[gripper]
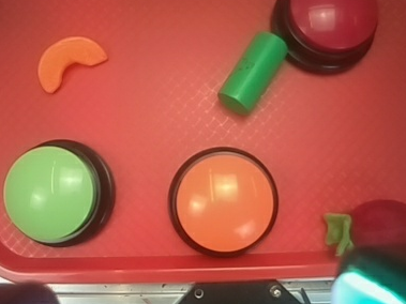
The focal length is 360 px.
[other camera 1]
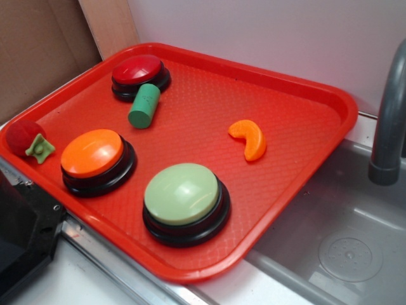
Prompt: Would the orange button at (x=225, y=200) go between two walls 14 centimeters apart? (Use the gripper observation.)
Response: yep

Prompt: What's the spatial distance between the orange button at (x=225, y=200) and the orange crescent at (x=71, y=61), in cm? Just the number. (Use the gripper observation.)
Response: 17.8

